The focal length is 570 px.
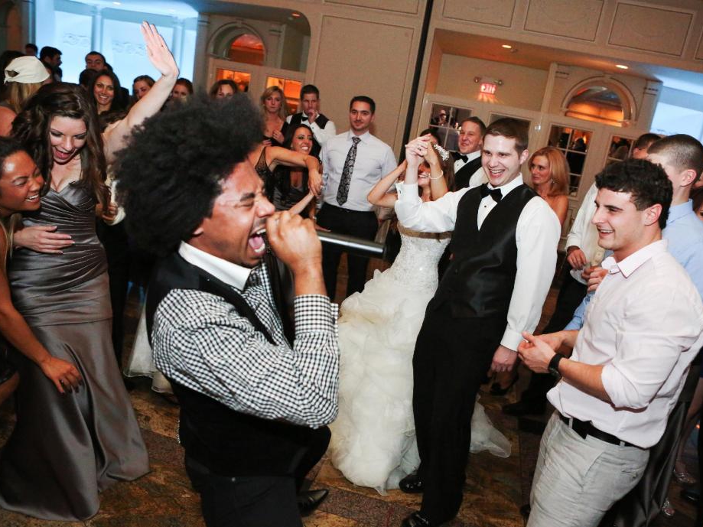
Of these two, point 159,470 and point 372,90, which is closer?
point 159,470

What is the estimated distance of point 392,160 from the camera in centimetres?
478

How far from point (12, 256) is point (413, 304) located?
1.86 metres

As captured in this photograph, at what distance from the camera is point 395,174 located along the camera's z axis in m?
3.16

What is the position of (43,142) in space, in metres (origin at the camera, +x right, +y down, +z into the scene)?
(-1.15, -0.45, 2.13)

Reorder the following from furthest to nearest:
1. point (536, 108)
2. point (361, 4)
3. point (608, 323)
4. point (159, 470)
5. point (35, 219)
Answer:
point (536, 108)
point (361, 4)
point (159, 470)
point (35, 219)
point (608, 323)

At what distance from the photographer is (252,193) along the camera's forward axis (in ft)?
4.13

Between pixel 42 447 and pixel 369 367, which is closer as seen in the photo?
pixel 42 447

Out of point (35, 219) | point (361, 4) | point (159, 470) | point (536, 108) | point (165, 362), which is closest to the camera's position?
point (165, 362)

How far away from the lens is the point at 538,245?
2099 mm

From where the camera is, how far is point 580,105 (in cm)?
965

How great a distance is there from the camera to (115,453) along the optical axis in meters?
2.39

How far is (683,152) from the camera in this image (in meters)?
2.18

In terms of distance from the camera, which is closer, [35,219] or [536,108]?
[35,219]

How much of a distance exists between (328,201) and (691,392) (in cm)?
312

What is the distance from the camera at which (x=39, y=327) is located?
84.4 inches

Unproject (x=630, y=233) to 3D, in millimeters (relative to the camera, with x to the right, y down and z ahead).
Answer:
(794, -85, 1608)

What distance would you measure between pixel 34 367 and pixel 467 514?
1870mm

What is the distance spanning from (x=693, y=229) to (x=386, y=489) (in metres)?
1.70

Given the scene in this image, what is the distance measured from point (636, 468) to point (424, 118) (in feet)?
23.7

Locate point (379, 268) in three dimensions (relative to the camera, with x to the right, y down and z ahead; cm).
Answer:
(33, 5, 659)

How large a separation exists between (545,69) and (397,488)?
8.84 meters

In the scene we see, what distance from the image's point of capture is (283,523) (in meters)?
1.35
